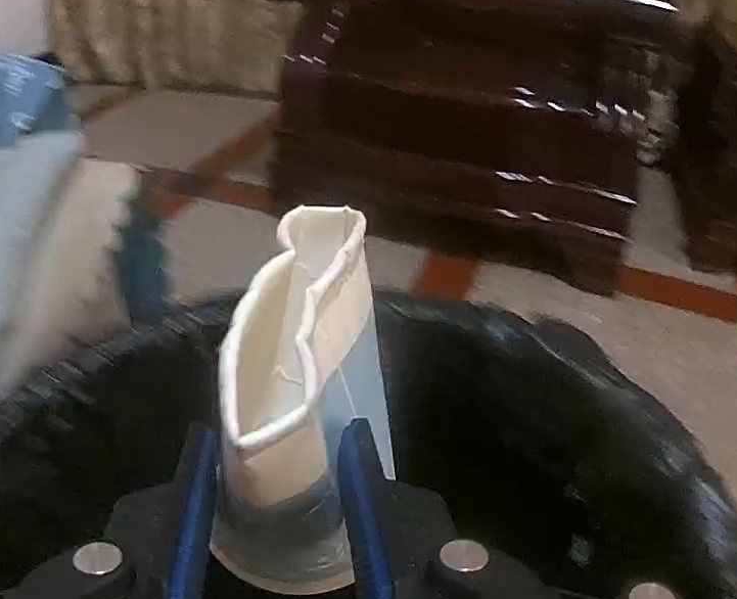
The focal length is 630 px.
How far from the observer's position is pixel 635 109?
1052mm

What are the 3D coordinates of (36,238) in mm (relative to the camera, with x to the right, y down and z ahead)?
(-233, -42, 398)

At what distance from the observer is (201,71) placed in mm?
2214

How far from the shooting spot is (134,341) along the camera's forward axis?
291 mm

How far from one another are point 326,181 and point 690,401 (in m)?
0.861

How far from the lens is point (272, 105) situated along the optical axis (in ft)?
6.831

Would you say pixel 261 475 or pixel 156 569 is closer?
pixel 156 569

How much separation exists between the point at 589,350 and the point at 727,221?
3.955 feet

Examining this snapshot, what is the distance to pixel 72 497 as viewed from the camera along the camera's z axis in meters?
0.273

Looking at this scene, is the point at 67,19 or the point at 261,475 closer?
the point at 261,475

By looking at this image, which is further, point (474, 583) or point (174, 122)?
point (174, 122)

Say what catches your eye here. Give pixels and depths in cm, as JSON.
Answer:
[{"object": "black-lined round bin", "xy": [615, 461], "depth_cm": 25.3}]

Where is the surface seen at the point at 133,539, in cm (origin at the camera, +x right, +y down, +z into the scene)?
(-3.3, 3.5, 8.1)

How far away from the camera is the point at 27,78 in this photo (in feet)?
3.060

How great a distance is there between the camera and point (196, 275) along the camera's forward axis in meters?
1.254

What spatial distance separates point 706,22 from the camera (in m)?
1.371

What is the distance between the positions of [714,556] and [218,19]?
2285 millimetres

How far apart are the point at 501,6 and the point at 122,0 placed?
1497 millimetres
